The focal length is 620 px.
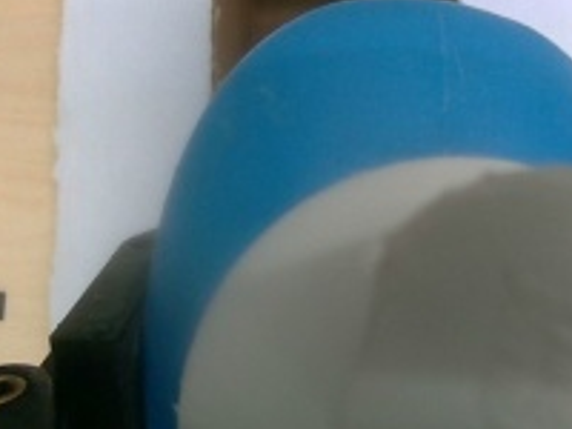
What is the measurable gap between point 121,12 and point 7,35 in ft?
0.291

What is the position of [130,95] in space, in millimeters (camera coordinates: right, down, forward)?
(-107, -81, 428)

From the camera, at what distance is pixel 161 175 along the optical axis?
43.2cm

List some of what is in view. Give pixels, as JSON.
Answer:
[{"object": "white cap", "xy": [461, 373]}]

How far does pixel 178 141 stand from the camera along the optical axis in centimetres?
42.9

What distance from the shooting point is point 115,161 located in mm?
433

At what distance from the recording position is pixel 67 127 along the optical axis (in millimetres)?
433

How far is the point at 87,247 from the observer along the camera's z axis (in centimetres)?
44.2

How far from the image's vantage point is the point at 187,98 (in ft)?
1.399

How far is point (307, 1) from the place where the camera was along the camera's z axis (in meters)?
0.409

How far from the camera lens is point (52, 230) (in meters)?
0.453

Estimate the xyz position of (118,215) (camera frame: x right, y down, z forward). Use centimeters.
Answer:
(-11.7, 0.1, 43.7)
